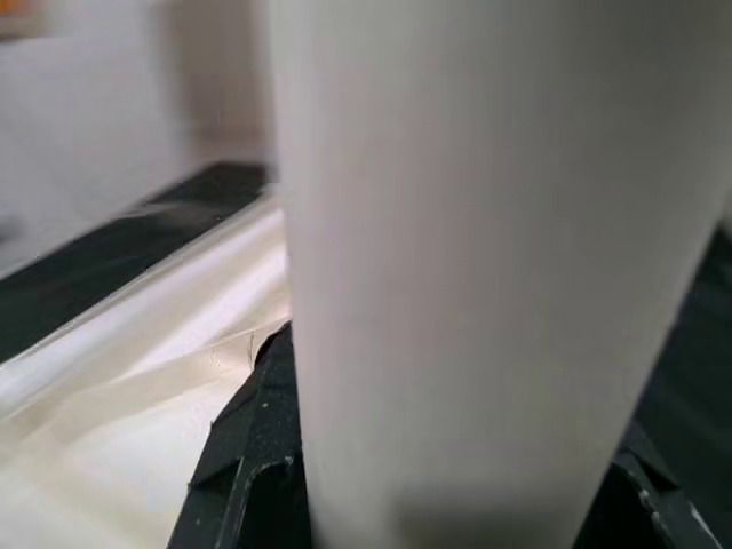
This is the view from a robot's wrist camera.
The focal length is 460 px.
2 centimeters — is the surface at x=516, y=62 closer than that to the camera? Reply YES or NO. NO.
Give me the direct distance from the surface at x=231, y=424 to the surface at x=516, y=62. They're about 5.7 centimeters apart.
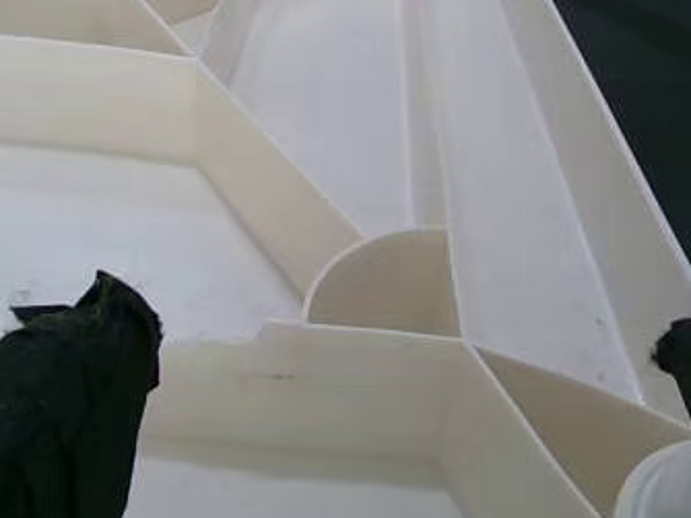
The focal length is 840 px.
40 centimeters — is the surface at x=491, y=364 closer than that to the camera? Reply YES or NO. YES.
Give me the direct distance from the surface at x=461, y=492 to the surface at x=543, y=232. They're about 8.8 centimeters apart.
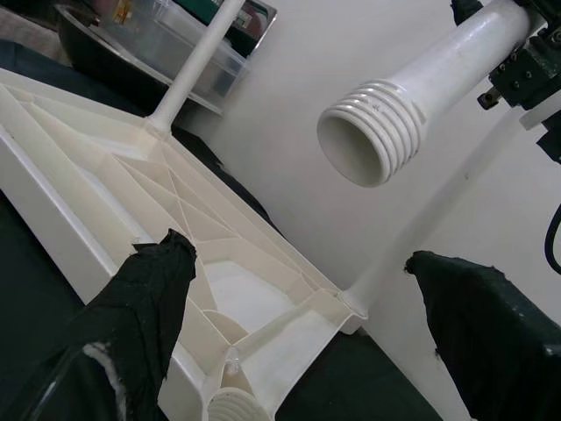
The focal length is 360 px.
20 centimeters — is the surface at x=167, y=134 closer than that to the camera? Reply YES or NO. NO.
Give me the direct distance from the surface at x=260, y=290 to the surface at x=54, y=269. They're about 22.3 centimeters apart.
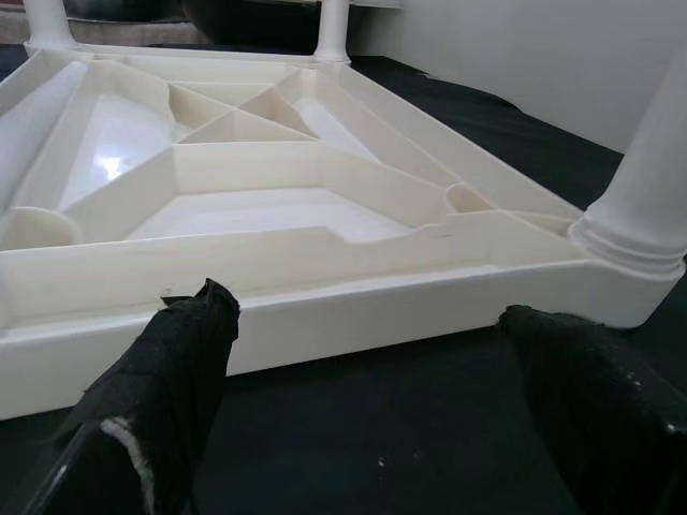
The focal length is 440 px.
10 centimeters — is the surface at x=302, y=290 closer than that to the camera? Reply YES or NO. NO.
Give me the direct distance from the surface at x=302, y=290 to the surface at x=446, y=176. They're about 14.6 centimeters apart.
